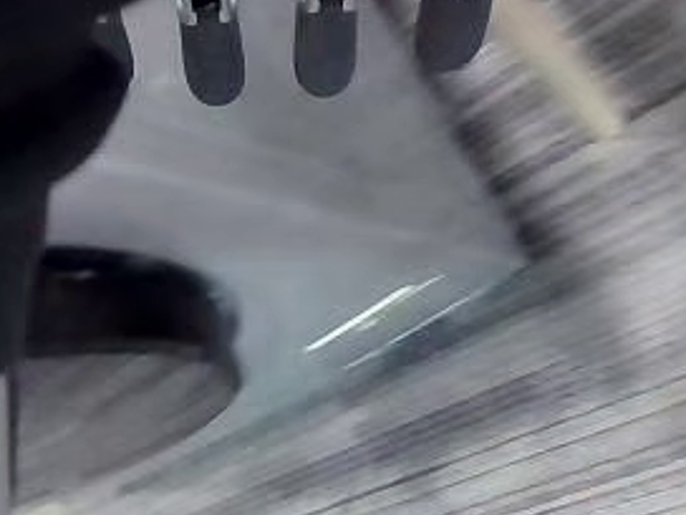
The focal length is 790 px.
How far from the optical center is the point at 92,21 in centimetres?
6.0

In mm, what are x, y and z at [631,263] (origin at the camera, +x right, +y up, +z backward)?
(227, -3, -705)

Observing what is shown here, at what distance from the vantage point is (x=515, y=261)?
0.74m

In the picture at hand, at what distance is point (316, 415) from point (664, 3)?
47.8 cm

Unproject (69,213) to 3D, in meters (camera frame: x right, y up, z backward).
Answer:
(-0.122, 0.019, -0.342)

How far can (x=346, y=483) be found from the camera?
2.643ft

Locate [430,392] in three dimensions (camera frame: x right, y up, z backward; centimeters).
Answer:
(7.6, -12.3, -77.4)

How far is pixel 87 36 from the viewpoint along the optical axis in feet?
0.20

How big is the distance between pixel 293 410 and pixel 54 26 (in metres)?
0.80

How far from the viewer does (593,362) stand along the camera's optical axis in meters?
0.72

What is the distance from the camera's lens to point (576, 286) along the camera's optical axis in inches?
28.42

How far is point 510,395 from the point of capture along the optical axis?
29.29 inches

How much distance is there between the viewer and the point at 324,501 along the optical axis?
2.676 ft

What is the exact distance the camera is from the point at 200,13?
0.17 metres

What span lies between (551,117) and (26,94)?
71.1cm
